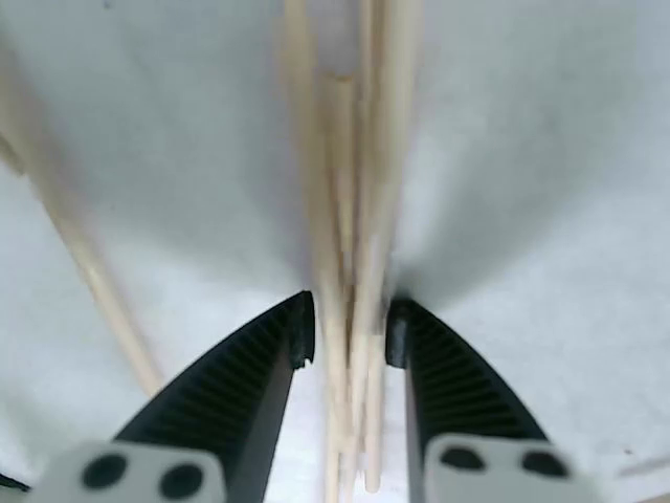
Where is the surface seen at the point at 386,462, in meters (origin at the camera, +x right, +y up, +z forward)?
(0.016, -0.077, 0.173)

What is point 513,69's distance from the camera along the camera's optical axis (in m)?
0.083

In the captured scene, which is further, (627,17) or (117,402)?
(117,402)

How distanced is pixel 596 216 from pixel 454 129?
36 mm

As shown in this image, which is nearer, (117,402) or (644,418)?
(644,418)

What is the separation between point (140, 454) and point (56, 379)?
0.114 metres

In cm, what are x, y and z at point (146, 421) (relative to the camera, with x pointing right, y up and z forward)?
(-3.6, -3.1, 8.6)

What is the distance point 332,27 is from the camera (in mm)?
83

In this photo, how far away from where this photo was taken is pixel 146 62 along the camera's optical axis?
9.3cm

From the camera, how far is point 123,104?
0.326ft

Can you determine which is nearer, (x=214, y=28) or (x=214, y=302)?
(x=214, y=28)

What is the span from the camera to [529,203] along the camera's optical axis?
9.8cm

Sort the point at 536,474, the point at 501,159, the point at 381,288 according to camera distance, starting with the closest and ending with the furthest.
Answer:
the point at 536,474
the point at 501,159
the point at 381,288

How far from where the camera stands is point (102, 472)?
2.82 inches

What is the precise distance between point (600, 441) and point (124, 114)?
15.4 cm

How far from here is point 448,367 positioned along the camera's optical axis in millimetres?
100

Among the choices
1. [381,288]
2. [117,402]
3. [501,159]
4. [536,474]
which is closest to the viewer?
[536,474]

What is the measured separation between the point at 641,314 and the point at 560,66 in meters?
0.063

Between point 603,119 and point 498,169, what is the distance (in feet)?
0.064

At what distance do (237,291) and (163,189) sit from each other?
0.109ft

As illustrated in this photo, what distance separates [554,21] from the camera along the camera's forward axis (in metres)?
0.078

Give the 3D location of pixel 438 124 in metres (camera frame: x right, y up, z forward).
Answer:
(0.018, 0.024, 0.089)

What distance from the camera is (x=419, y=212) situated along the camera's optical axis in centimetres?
10.3
